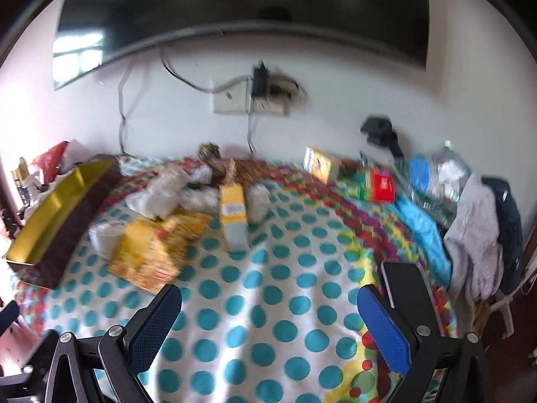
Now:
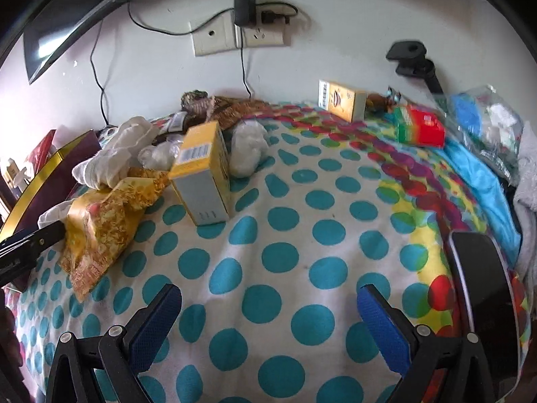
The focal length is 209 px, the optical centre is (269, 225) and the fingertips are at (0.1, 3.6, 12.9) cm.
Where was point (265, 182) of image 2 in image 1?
[270, 229]
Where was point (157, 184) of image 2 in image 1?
[203, 223]
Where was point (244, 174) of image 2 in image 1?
[256, 222]
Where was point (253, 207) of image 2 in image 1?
[264, 243]
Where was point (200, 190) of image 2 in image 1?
[237, 232]
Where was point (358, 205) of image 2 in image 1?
[324, 245]
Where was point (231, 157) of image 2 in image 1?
[250, 212]
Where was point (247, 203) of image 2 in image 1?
[259, 241]
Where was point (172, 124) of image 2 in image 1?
[202, 177]
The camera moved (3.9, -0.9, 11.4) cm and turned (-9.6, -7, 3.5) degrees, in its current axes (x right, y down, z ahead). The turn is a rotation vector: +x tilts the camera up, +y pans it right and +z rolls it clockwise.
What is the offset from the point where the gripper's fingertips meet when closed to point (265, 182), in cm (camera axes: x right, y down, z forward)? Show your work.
Match in image 1: (270, 229)
Lens distortion: small
Corrected for the turn = (270, 229) rotated by (9.6, 7, -3.5) degrees = (295, 193)
Disparity in x = 295 - 265 = 30 px
Pixels from centre = 295 - 269 = 26 px
Depth = (focal length * move right - pixels from centre * move ahead) / disparity = (209 * 3.9 - 26 * 11.4) / 30 = (815.1 - 296.4) / 30 = 518.7 / 30 = 17.3 cm
Right of the camera = (x - centre x) * depth / focal length = (265 - 269) * 17.3 / 209 = -0.3 cm
Down from the camera = (y - centre y) * depth / focal length = (182 - 225) * 17.3 / 209 = -3.6 cm
From the fingertips = (right, down, depth) - fingertips = (-0.3, -3.6, 17.3) - (0.1, 3.6, 12.9) = (-0.4, -7.2, 4.4) cm
Is that point where the fingertips would close? no
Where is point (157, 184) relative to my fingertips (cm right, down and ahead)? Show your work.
Match in image 1: (203, 223)
Lens distortion: too large to triangulate
Depth ~ 15.8 cm
Right of the camera ~ -9.6 cm
Down from the camera ~ -3.5 cm
From the fingertips = (right, down, depth) - fingertips = (-9.6, -3.5, 15.8) - (0.1, 3.6, 12.9) = (-9.7, -7.1, 2.9) cm
Is that point where the fingertips would close? no
